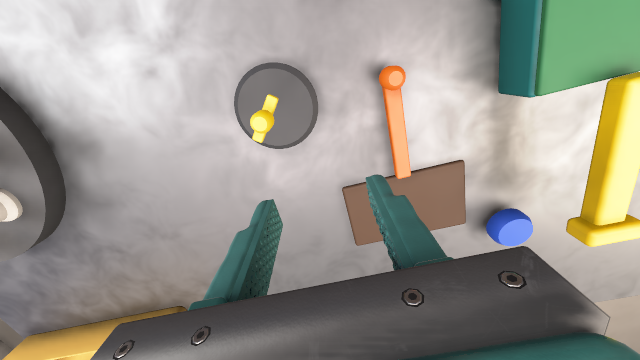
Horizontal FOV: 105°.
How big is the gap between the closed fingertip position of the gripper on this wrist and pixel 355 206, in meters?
0.193

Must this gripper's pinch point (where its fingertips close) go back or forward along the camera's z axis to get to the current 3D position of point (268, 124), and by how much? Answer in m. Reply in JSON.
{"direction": "forward", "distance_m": 0.054}

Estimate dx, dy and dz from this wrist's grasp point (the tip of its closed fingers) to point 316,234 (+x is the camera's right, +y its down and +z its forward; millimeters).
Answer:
(-7, 67, 215)

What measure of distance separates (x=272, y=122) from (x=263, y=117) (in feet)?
0.037

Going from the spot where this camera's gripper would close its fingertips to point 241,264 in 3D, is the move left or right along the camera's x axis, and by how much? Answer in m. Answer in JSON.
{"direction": "left", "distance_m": 0.033}

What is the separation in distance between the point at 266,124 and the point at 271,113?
0.019 metres

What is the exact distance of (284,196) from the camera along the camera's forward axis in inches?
13.42

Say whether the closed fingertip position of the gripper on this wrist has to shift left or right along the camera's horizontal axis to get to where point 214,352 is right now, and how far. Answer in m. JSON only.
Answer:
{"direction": "left", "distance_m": 0.025}

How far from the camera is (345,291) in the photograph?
0.060m

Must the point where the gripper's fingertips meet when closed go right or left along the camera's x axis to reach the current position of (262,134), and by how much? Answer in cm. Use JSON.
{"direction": "left", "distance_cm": 5.4}

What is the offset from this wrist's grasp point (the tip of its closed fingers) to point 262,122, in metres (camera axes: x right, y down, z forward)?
(-0.049, -0.061, 0.052)

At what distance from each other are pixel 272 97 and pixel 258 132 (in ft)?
0.108

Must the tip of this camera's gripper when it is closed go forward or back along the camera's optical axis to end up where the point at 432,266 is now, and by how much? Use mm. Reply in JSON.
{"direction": "back", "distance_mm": 92}

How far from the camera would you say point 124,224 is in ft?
1.178

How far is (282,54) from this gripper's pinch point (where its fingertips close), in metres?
0.195

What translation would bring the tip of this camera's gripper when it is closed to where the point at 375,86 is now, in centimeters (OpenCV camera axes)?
(6.2, -12.0, 13.1)

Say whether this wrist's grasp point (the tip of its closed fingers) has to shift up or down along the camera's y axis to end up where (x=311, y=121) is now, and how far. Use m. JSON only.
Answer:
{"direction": "up", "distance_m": 0.081}

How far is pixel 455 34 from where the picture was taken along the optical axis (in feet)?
0.859

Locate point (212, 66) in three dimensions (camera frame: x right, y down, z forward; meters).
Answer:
(-0.119, -0.126, 0.274)

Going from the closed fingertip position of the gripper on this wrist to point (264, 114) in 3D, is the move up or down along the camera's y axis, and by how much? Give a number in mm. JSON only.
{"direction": "up", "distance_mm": 68}
